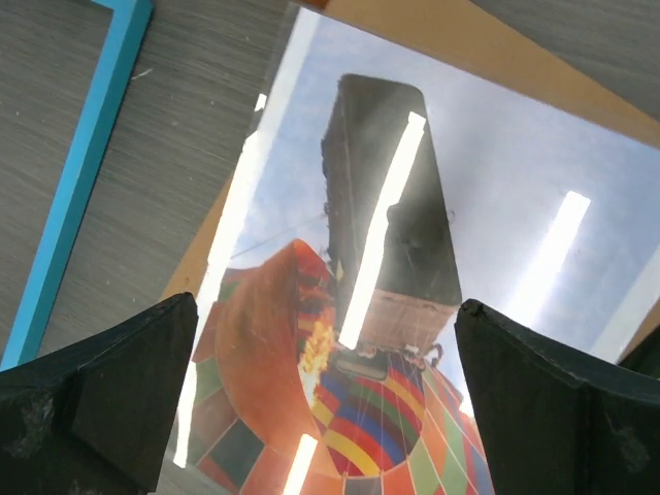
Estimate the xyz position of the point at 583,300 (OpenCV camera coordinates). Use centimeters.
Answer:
(16.8, 3.5, 29.3)

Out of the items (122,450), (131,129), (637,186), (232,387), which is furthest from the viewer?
(131,129)

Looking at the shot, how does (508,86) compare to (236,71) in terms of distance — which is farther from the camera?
(236,71)

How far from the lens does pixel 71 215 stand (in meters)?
0.436

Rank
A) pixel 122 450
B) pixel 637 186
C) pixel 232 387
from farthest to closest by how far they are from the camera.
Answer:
pixel 232 387
pixel 637 186
pixel 122 450

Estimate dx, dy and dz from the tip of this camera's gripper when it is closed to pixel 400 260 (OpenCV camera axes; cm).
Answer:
(5.4, -1.0, 17.7)

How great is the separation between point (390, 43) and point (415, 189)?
10.1cm

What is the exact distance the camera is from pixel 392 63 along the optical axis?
308 millimetres

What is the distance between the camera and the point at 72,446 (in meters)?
0.081

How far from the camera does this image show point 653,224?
10.89 inches

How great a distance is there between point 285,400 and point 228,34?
1.054 feet

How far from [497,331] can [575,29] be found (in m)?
0.295

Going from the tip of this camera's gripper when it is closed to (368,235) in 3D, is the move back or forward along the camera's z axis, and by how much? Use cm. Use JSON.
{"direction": "forward", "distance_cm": 18.1}

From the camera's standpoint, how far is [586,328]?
11.60 inches

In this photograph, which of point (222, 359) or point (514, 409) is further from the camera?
point (222, 359)

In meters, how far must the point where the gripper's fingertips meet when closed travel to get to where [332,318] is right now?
0.203

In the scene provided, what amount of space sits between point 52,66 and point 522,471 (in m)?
0.542

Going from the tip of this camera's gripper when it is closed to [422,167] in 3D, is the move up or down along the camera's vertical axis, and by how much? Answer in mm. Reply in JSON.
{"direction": "up", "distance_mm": 76}

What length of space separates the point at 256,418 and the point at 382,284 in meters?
0.166

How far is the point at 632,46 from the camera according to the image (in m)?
0.300

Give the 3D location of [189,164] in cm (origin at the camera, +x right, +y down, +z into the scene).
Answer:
(-12.9, -7.6, 41.0)

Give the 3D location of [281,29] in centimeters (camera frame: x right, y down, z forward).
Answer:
(-4.1, -18.4, 37.6)

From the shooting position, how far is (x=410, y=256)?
1.061 feet

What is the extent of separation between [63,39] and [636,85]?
513 millimetres

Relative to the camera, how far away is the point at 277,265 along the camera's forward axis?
35.8 cm

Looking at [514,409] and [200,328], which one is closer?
[514,409]

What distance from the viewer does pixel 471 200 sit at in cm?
30.6
